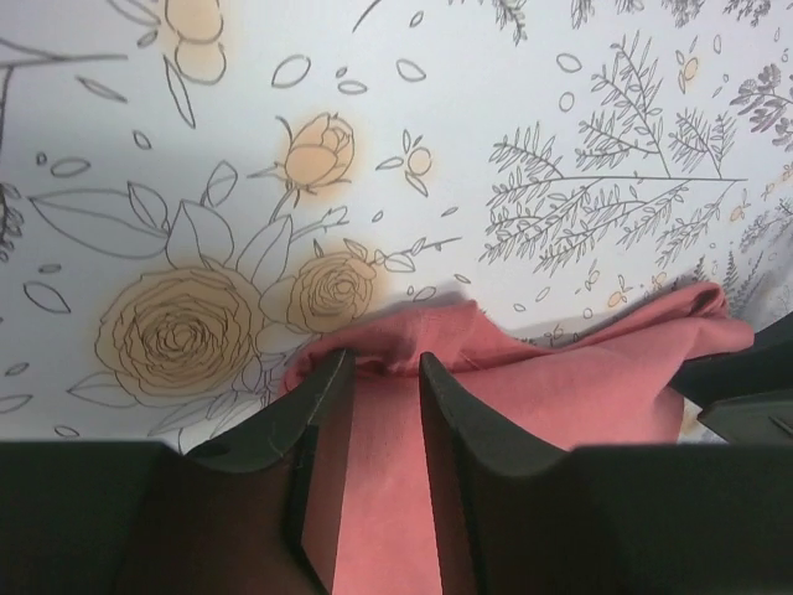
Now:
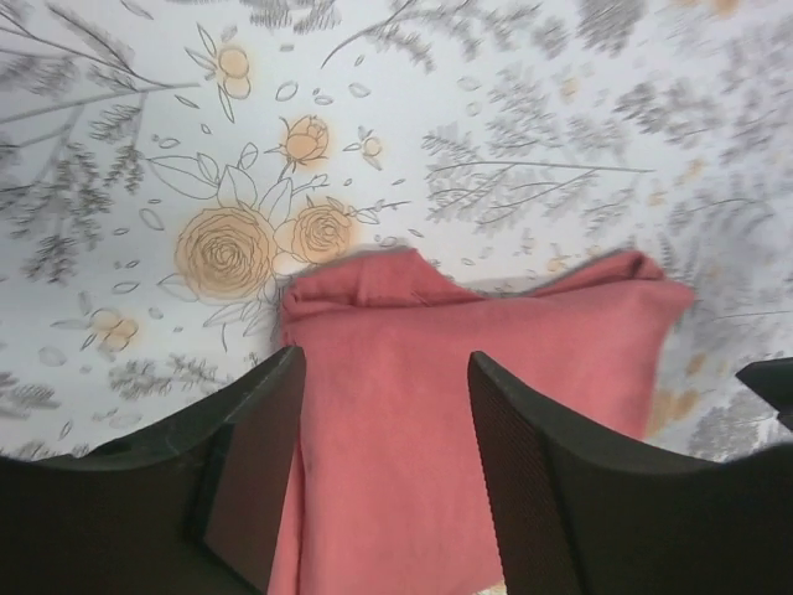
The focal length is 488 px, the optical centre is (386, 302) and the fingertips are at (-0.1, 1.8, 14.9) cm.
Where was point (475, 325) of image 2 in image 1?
[534, 393]
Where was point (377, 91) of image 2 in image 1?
[437, 71]
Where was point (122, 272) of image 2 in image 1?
[2, 382]
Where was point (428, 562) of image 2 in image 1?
out of view
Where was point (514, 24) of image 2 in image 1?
out of view
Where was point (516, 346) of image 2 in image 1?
[579, 417]
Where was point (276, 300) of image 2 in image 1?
[261, 387]
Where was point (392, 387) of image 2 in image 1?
[418, 477]
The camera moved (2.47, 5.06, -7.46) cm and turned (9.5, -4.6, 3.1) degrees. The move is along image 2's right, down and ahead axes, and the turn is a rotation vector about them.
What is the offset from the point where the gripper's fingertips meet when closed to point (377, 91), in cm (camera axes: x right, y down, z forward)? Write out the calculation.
Match in image 1: (437, 71)
Lens distortion: small
Corrected for the turn = (437, 71) rotated by (-9.5, 4.6, -3.1) degrees = (463, 159)
Disparity in x = 463 - 377 = 86 px
Pixels from centre = 463 - 386 = 77 px
Depth = (focal length · move right - pixels from centre · move ahead) / disparity = (488 · 2.47 - 77 · (-7.46)) / 86 = (1205.36 - (-574.42)) / 86 = 1779.78 / 86 = 20.7 cm
Right of the camera = (x - centre x) · depth / focal length = (377 - 386) · 20.7 / 488 = -0.4 cm
Down from the camera = (y - centre y) · depth / focal length = (91 - 302) · 20.7 / 488 = -9.0 cm
From the fingertips = (right, down, depth) - fingertips = (-0.4, -9.0, 20.7) - (-0.1, 1.8, 14.9) = (-0.3, -10.8, 5.8) cm
Between the fingers? no
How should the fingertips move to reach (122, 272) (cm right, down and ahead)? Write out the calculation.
Match in image 1: (2, 382)
Lens distortion: small
Corrected for the turn = (2, 382) rotated by (-9.5, 4.6, -3.1) degrees = (54, 481)
Disparity in y = 481 - 272 = 209 px
Pixels from centre = 481 - 302 = 179 px
Depth = (focal length · move down - pixels from centre · move ahead) / disparity = (488 · 5.06 - 179 · (-7.46)) / 209 = (2469.28 - (-1335.34)) / 209 = 3804.62 / 209 = 18.2 cm
Right of the camera ≈ -10.0 cm
Down from the camera ≈ -1.1 cm
From the fingertips = (right, down, depth) - fingertips = (-10.0, -1.1, 18.2) - (-0.1, 1.8, 14.9) = (-9.9, -2.9, 3.3) cm
Between the fingers? no
